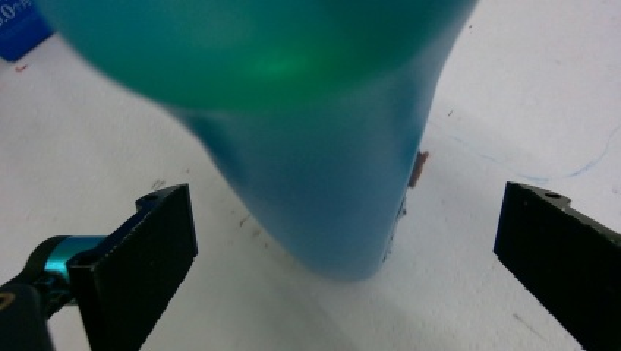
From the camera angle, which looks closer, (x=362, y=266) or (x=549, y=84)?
(x=362, y=266)

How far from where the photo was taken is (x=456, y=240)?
157 mm

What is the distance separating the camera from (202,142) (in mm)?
194

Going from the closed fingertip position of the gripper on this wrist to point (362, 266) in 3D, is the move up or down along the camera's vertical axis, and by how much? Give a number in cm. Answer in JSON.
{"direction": "down", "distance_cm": 3.9}

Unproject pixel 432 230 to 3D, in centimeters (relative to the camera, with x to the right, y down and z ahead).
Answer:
(6.2, 2.8, 16.1)

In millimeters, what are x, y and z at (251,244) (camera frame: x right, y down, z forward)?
(-32, 38, 172)

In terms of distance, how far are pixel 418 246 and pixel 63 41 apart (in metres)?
0.313

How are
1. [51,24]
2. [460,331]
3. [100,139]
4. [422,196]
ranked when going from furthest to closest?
[51,24] > [100,139] > [422,196] > [460,331]

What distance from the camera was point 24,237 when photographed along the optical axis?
19.6 centimetres

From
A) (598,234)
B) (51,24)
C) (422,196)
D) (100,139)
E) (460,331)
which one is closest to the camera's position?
(598,234)

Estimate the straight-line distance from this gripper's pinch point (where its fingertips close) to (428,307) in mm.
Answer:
80

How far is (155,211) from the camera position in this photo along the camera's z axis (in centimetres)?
8.0

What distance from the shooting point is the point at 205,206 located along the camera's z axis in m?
0.185

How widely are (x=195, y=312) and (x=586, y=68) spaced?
0.257 m

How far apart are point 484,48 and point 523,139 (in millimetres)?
67

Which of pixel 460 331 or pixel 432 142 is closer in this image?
pixel 460 331

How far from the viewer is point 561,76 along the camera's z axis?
18.4 centimetres

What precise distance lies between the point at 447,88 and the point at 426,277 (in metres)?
0.113

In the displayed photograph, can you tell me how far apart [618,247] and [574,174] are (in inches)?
4.96

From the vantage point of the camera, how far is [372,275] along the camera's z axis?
15.6 cm

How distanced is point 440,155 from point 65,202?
0.761ft

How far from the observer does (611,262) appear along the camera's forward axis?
0.203 feet

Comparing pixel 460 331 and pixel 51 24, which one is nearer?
pixel 460 331

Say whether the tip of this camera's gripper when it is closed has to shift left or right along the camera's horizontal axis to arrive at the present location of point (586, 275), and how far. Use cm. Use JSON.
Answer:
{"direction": "right", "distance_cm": 4.9}

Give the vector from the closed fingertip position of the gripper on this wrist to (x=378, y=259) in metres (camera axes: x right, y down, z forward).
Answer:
(0.026, 0.036, 0.048)

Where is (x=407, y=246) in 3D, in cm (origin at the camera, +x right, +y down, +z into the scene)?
(4.9, 3.6, 15.9)

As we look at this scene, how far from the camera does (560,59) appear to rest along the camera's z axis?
0.189 m
